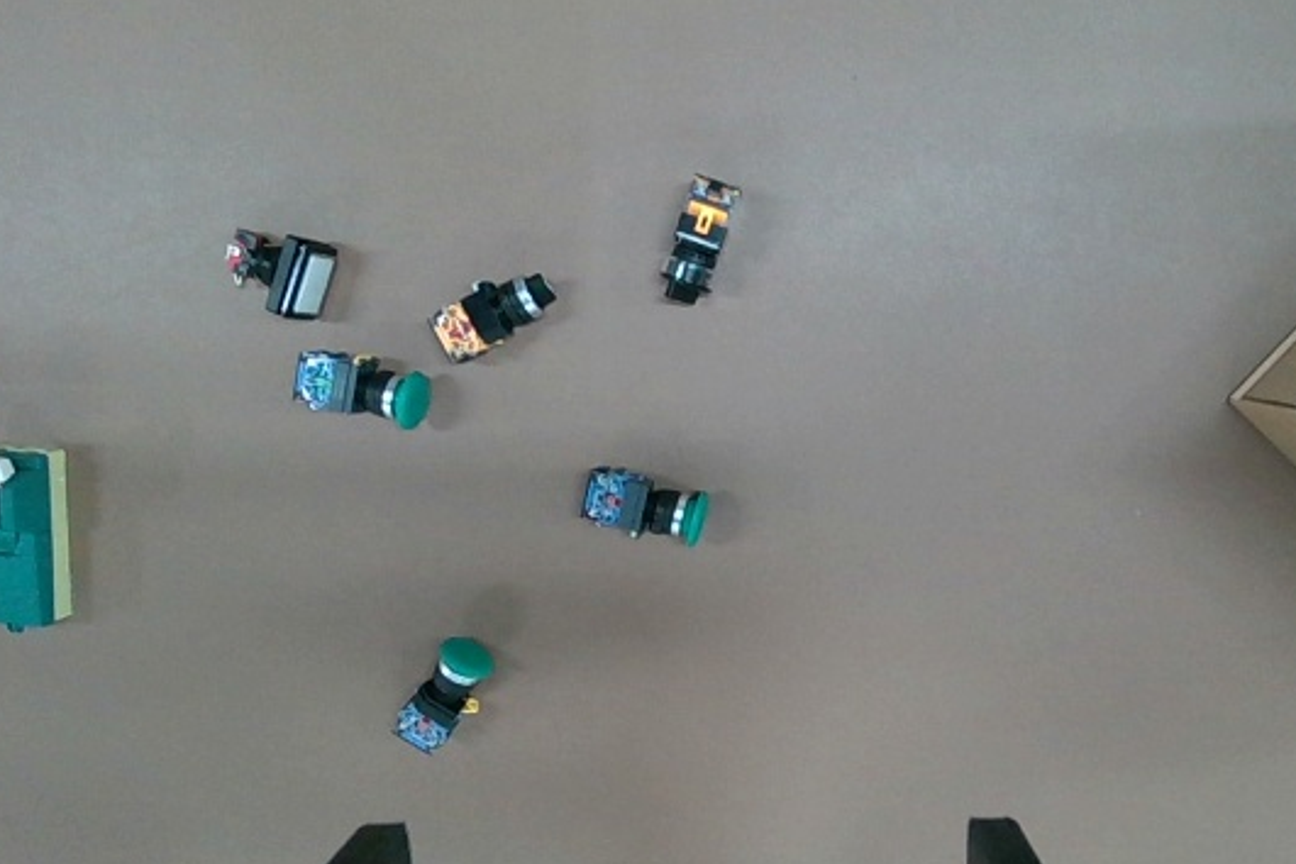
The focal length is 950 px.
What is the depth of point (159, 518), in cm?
65.0
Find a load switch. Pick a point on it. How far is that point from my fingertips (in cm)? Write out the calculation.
Where the fingertips would meet: pixel (690, 836), depth ~ 16.4 cm
Load switch: pixel (15, 538), depth ~ 61.5 cm
Forward = object depth - fingertip depth = 61.5 - 16.4 = 45.1 cm
Right of the fingertips ~ -47.4 cm
Down from the fingertips ~ -2.9 cm
Distance = sqrt(forward**2 + right**2 + down**2) = sqrt(45.1**2 + (-47.4)**2 + (-2.9)**2) = 65.5 cm
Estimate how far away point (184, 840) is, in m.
0.698
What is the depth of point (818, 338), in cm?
61.5
